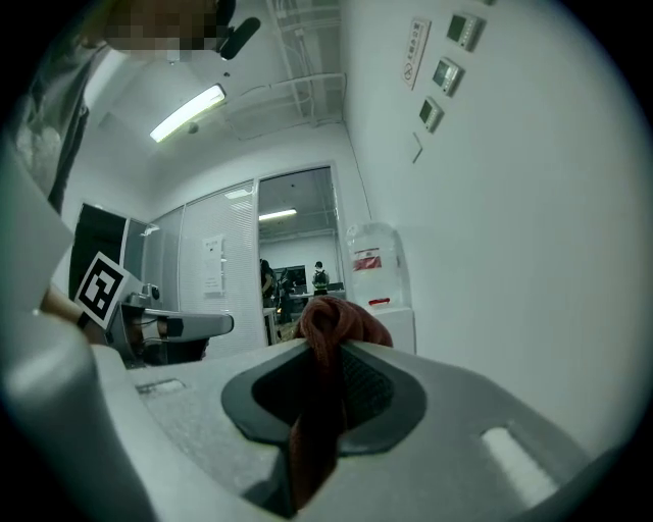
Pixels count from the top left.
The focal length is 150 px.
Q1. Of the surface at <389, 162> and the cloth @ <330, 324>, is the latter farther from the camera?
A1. no

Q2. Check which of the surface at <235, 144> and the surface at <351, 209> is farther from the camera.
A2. Of the pair the surface at <235, 144> and the surface at <351, 209>, the one farther out is the surface at <235, 144>.

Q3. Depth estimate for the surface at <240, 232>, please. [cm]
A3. The z-distance from the camera to the surface at <240, 232> is 159 centimetres.

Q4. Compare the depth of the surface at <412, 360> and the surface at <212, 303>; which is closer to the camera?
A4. Looking at the surface at <412, 360> and the surface at <212, 303>, the camera sits closer to the surface at <412, 360>.

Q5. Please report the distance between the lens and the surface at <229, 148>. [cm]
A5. The distance from the camera to the surface at <229, 148> is 179 centimetres.

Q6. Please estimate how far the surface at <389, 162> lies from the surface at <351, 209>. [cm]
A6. Measured in 3D, the distance from the surface at <389, 162> to the surface at <351, 209> is 74 centimetres.

